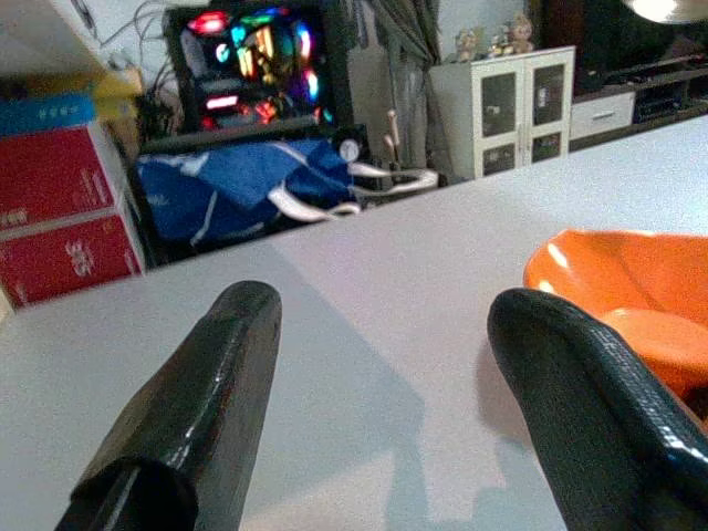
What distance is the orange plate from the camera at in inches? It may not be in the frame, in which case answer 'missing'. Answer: The orange plate sits about 14.9 inches away.
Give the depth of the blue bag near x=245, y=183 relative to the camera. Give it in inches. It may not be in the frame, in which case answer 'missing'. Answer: Roughly 28.7 inches from the viewpoint.
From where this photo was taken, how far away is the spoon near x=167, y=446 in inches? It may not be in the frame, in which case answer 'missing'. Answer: missing
